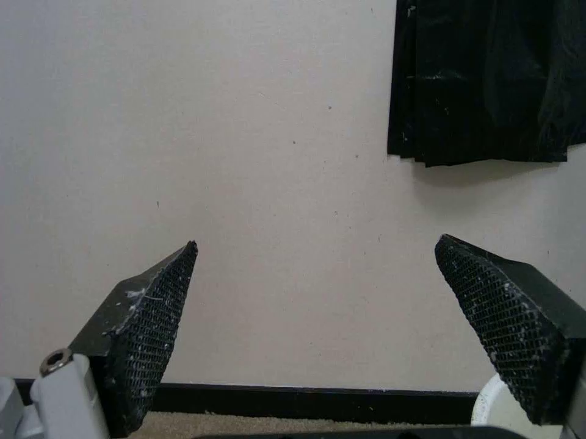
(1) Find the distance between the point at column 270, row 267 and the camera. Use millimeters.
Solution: 558 millimeters
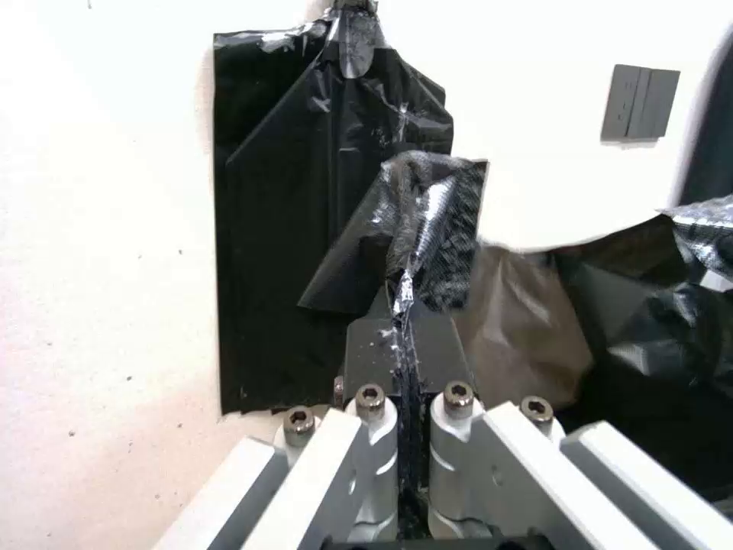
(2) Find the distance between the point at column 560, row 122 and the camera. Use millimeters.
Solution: 508 millimeters
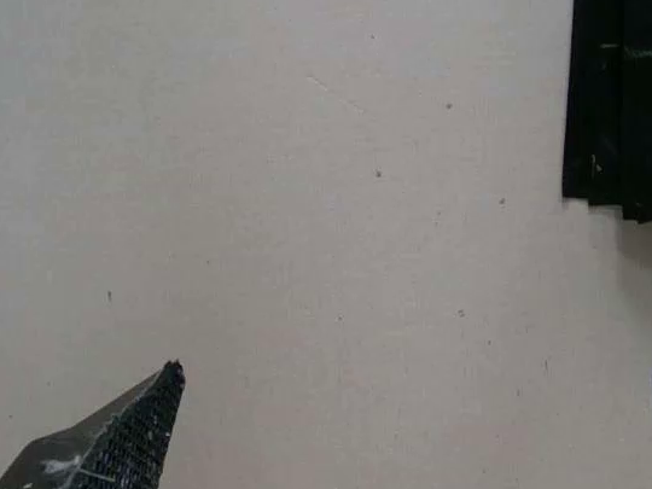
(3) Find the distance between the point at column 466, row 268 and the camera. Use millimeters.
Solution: 511 millimeters
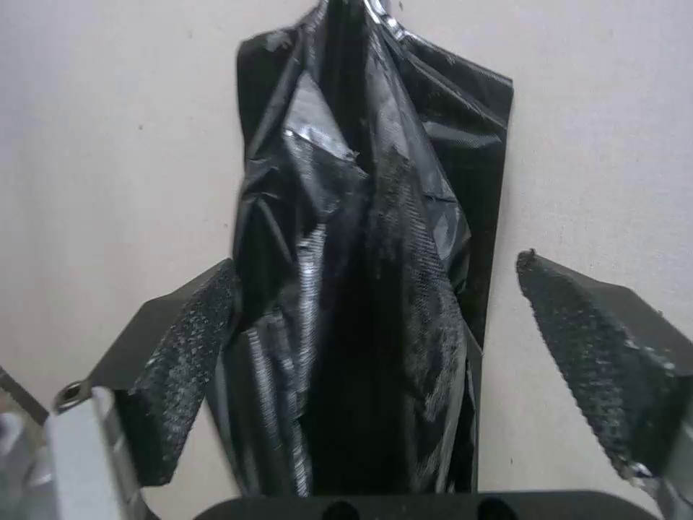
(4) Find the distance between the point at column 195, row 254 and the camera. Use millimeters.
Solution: 496 millimeters
